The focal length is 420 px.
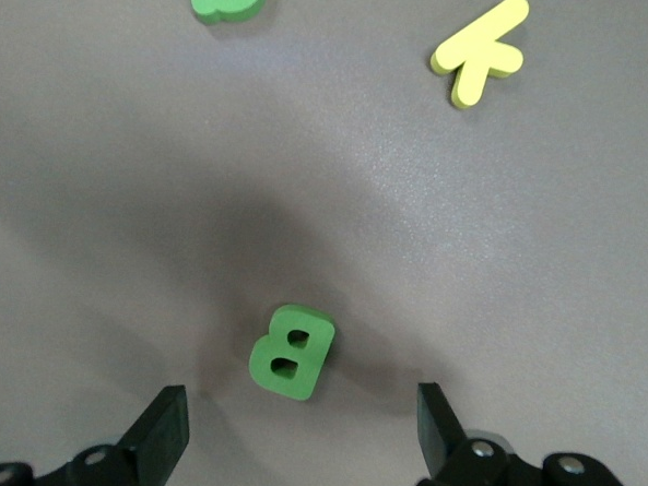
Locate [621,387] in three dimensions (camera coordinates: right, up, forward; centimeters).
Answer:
(11.1, -5.4, 15.3)

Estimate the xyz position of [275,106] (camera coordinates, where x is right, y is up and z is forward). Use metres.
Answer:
(-0.016, 0.046, 0.142)

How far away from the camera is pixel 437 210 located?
146mm

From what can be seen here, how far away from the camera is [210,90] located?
0.142 meters

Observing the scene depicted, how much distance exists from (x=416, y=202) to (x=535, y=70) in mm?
60

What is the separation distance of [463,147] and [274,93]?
0.219 ft

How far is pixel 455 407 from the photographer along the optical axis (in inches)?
6.07

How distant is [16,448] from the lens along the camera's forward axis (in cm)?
15.5

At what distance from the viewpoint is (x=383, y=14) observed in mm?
139

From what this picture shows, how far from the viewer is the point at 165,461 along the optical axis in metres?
0.131

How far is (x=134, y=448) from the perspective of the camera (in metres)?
0.115

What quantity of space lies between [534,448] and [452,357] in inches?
1.92

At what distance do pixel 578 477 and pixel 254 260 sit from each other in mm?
109

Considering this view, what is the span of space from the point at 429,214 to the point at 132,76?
11.0 centimetres

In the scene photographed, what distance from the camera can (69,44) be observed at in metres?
0.140

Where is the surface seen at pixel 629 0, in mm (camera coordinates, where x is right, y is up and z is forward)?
(102, 81, 139)

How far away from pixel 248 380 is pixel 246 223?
0.057m

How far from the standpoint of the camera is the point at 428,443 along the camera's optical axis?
13.3 cm
